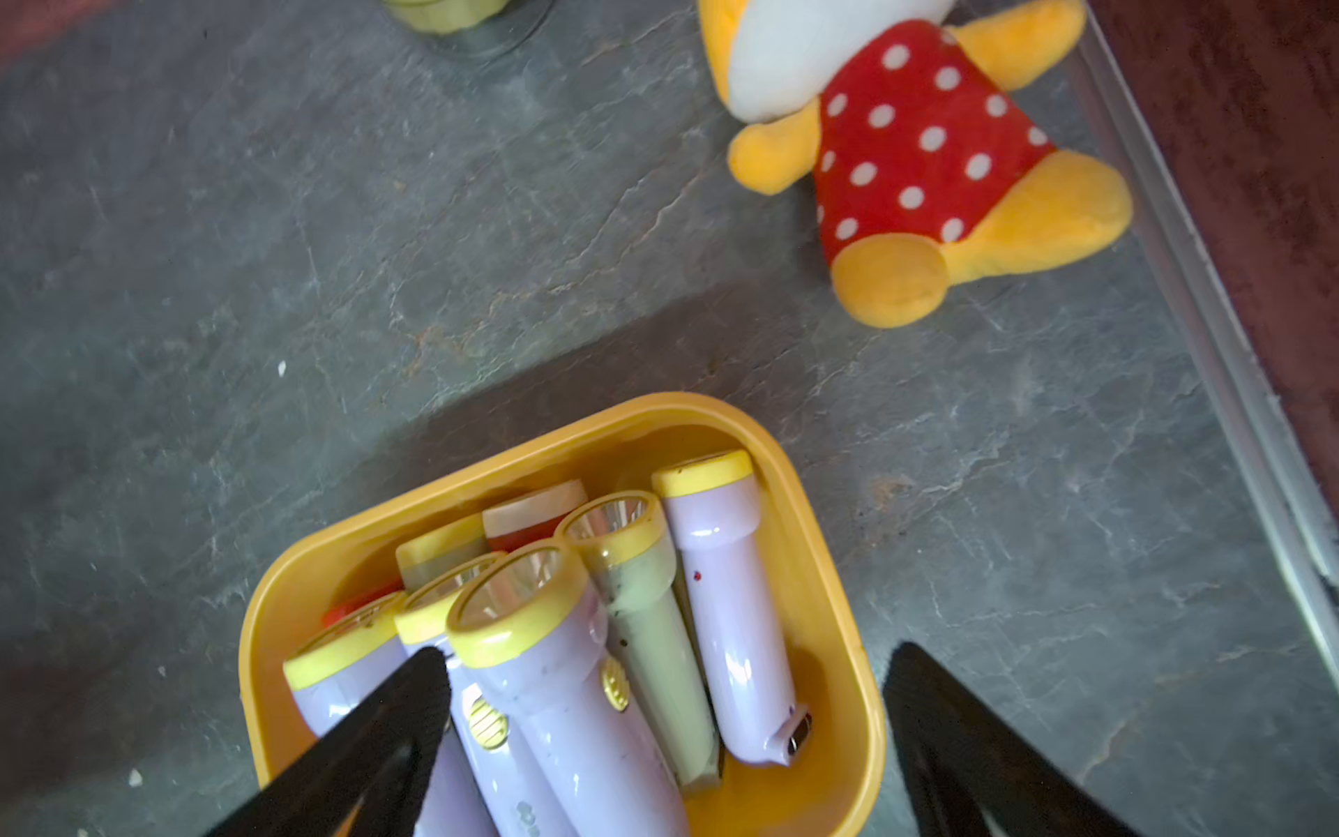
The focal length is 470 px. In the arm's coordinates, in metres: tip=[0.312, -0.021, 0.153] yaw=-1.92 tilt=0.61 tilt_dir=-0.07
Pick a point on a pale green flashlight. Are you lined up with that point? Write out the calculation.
Pale green flashlight: at (644, 616)
Where the gripper would land if it went straight down: (709, 571)
Gap right in the image ≈ -0.024 m
Gap up in the image ≈ -0.013 m
Image right, in the arm's axes = (cos(yaw), sin(yaw)) = (cos(-1.92), sin(-1.92)) = (-0.342, -0.940)
Image up, in the arm's axes = (-sin(yaw), cos(yaw)) = (0.940, -0.342)
Move = gap right × image right + gap up × image up = -0.024 × (-0.342, -0.940) + (-0.013) × (0.940, -0.342) = (-0.004, 0.027) m
Target = tip + move = (0.312, -0.021) + (-0.004, 0.027) = (0.308, 0.006) m
Length of the move = √((-0.004)² + 0.027²) = 0.027 m
Lined up (within 0.02 m)? 0.027 ≥ 0.02, so no
